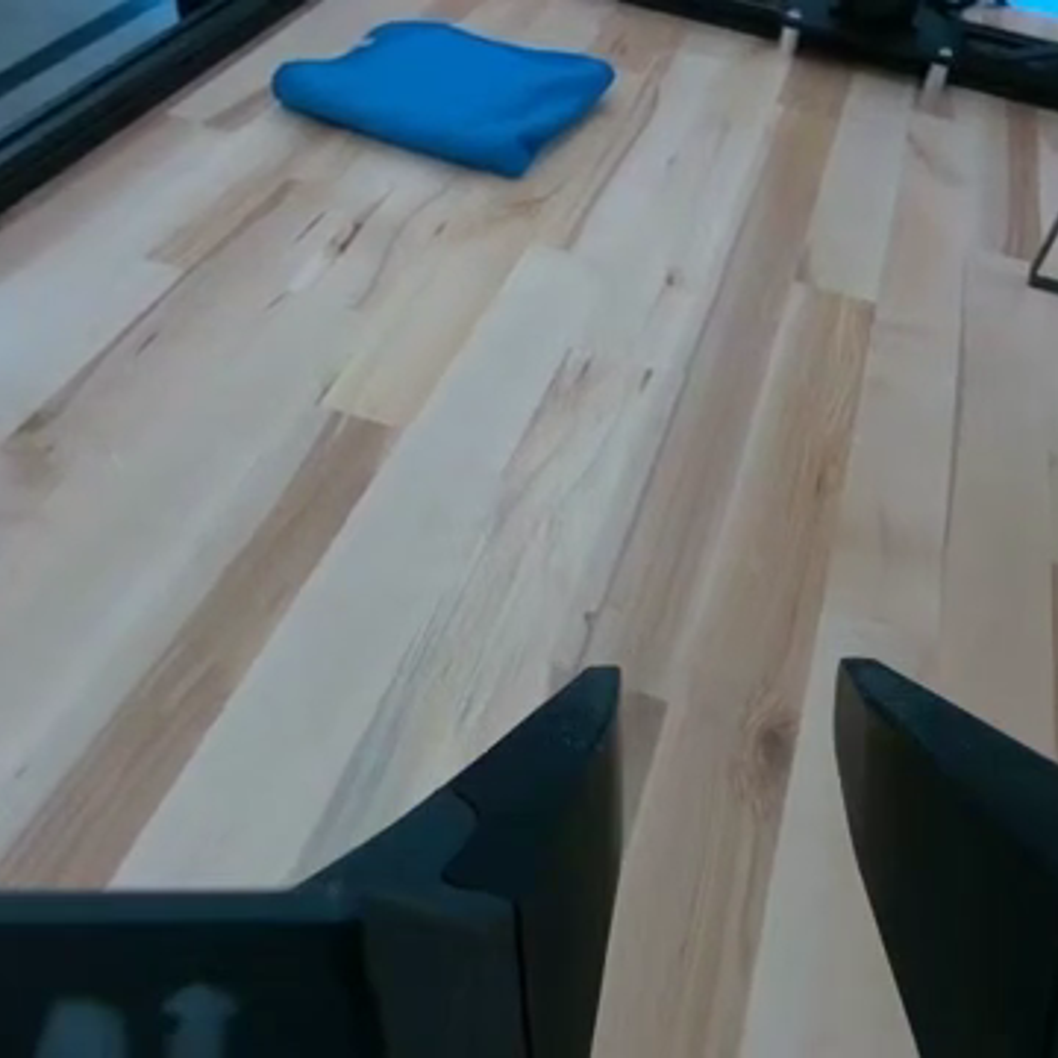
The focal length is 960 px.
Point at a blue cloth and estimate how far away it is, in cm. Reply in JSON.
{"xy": [468, 98], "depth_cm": 53.7}
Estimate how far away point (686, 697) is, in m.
0.321
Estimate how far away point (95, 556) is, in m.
0.323
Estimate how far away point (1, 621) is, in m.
0.302
